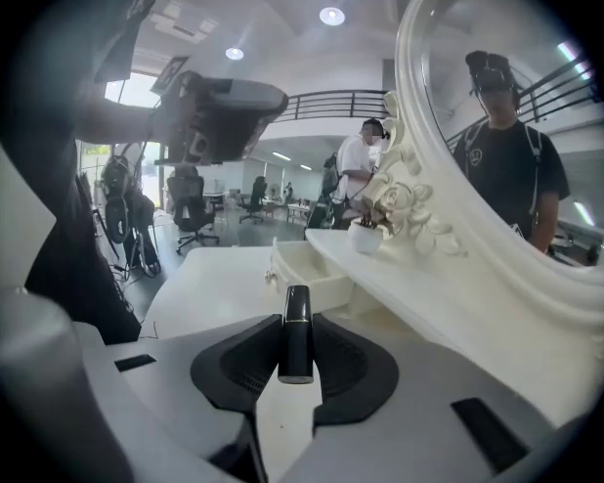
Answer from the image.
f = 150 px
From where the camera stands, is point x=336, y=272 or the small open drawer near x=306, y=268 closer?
point x=336, y=272
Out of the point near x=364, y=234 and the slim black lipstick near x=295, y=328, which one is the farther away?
the point near x=364, y=234
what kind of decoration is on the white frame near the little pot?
it has raised carved flowers and leaves.
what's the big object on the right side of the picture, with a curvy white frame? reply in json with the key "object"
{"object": "mirror"}
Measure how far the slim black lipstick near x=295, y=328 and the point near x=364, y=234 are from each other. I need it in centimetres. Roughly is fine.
approximately 18 cm
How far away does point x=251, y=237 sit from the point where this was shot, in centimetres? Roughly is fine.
approximately 270 cm
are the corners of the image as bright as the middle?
no, the corners fade to black while the middle is well lit.
